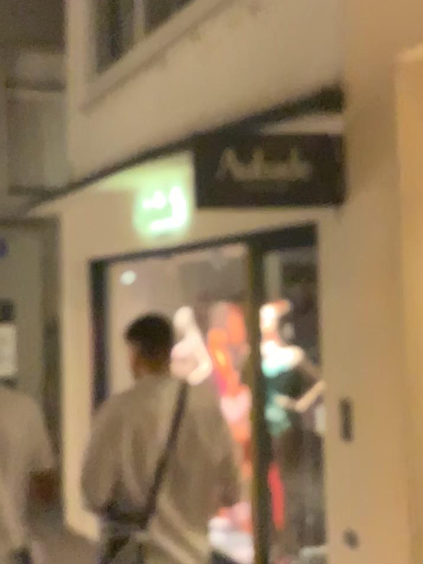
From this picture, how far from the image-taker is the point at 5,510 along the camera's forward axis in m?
3.14

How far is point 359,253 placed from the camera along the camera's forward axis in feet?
15.2

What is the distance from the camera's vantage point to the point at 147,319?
11.2 feet

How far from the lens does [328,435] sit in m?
4.92

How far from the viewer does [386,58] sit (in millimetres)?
4380

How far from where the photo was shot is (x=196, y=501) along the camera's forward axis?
11.0 ft

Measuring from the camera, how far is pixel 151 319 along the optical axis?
343 centimetres

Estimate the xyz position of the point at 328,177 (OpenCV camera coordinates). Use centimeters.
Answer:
(56, -50, 469)

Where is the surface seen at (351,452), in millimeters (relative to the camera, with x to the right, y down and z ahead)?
(675, 828, 4777)

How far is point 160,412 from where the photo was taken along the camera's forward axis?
329 centimetres

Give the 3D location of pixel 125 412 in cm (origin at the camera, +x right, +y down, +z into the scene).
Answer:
(-29, 44, 329)

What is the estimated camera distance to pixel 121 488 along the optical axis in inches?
128
